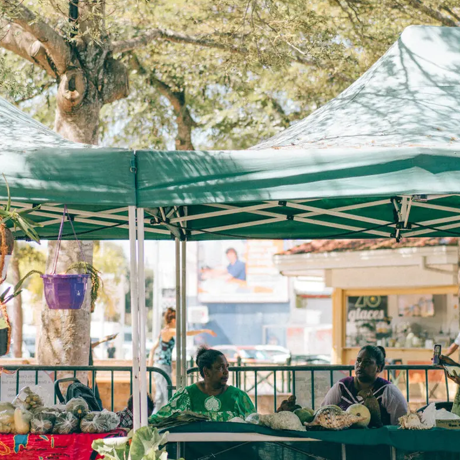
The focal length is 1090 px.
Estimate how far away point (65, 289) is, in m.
6.109
